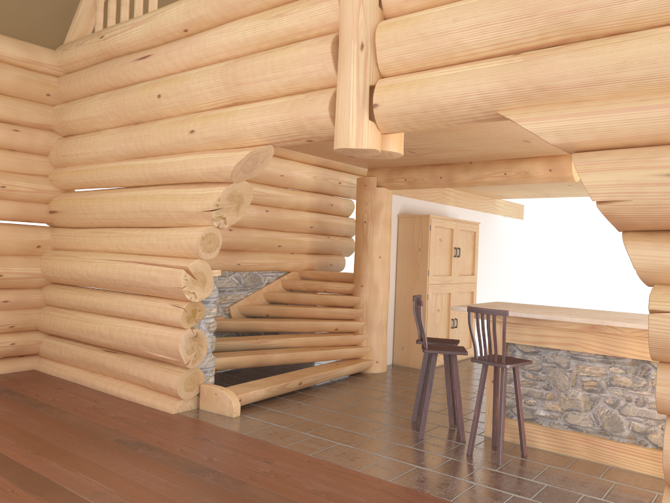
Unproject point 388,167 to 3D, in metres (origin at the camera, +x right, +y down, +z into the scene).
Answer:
(0.79, -1.23, 8.53)

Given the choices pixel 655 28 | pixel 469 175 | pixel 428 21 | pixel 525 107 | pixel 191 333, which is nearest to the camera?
pixel 655 28

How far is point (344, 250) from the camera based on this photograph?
10233mm

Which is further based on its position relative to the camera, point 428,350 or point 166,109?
point 166,109

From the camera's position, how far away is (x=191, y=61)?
6.26 meters

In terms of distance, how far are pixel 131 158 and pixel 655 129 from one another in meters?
5.58

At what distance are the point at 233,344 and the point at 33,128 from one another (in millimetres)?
3958

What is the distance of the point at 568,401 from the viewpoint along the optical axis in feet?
17.4

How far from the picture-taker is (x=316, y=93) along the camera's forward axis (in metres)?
5.07

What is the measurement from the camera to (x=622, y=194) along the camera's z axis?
344cm

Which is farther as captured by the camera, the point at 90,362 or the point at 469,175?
the point at 469,175

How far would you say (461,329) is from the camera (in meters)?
10.0

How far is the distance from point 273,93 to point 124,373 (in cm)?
365

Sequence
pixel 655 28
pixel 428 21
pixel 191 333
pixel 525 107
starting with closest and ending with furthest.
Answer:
pixel 655 28, pixel 525 107, pixel 428 21, pixel 191 333

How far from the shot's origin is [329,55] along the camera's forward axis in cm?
494

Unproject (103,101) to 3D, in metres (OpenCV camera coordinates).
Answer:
(-2.84, -1.84, 7.12)

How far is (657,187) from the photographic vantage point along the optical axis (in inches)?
131

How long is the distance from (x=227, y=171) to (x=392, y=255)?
4149 millimetres

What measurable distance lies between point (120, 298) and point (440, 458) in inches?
160

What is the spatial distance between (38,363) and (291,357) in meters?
3.50

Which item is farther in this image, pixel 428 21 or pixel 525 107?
pixel 428 21

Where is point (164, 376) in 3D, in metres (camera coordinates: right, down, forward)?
(-1.83, 1.35, 6.24)

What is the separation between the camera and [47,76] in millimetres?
7933
